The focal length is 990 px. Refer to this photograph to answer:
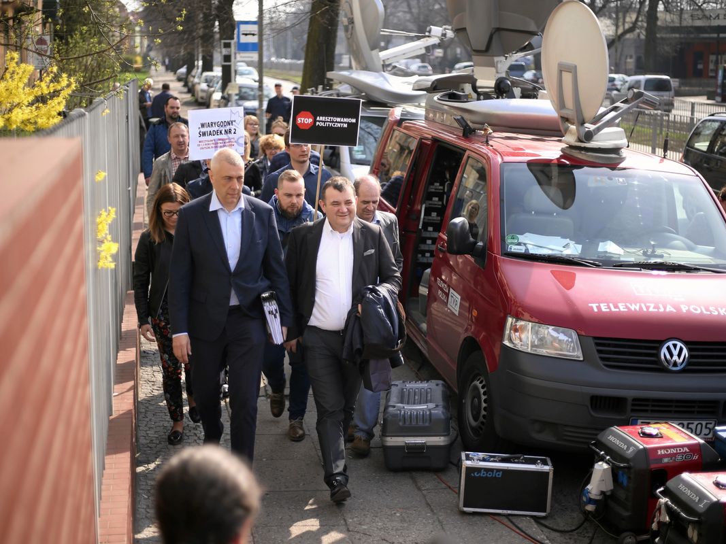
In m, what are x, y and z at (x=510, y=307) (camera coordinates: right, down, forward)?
(0.92, 0.22, 6.15)

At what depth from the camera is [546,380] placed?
5.94 meters

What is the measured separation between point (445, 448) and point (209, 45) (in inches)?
1550

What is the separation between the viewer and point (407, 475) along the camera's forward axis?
6691mm

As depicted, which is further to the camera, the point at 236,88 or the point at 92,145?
the point at 236,88

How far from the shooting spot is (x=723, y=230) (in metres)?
6.98

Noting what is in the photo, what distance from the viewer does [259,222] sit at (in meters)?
5.95

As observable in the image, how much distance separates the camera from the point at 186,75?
75.6m

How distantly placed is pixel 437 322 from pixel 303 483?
1878 millimetres

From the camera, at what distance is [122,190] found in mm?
9903

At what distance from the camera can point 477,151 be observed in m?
7.45

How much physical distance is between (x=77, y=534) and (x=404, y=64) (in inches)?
2559

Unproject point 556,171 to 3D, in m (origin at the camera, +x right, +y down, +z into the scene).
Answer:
(1.40, -0.73, 7.15)

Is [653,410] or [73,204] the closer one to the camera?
[73,204]

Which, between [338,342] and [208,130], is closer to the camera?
[338,342]

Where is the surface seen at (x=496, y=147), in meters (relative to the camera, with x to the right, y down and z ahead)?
(1.00, -0.94, 7.45)

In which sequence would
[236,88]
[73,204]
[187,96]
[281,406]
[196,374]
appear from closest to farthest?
1. [73,204]
2. [196,374]
3. [281,406]
4. [236,88]
5. [187,96]

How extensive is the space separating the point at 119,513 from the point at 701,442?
3160mm

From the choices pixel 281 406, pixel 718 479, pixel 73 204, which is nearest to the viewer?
pixel 73 204

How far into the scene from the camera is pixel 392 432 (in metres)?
6.59

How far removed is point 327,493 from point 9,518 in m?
4.86

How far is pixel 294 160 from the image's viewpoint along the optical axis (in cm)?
892

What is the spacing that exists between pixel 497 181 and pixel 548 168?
1.45 feet
